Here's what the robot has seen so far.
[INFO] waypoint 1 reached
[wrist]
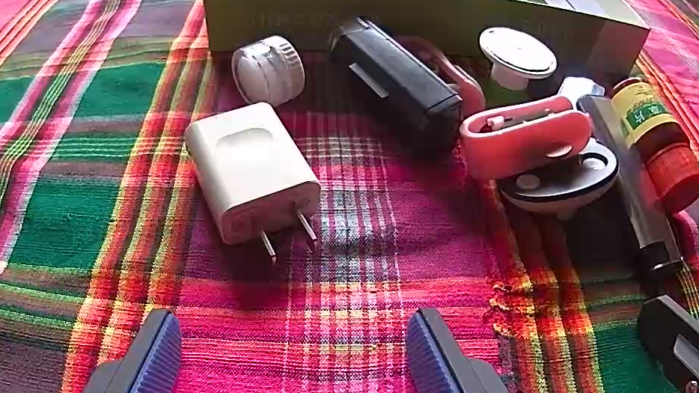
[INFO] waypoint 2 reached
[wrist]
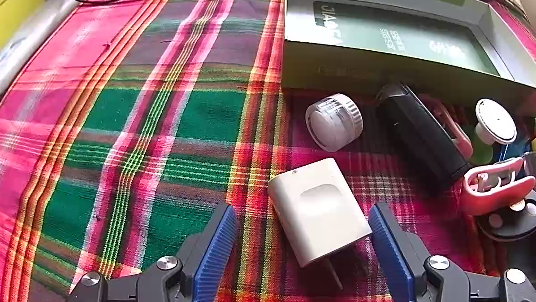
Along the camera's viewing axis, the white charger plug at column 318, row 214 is 10.9cm out.
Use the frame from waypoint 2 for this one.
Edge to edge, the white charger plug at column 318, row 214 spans 3.3cm.
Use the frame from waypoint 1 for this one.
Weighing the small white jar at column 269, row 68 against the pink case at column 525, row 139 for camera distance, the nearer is the pink case.
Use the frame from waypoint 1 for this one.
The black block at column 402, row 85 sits 15.8cm from the camera.
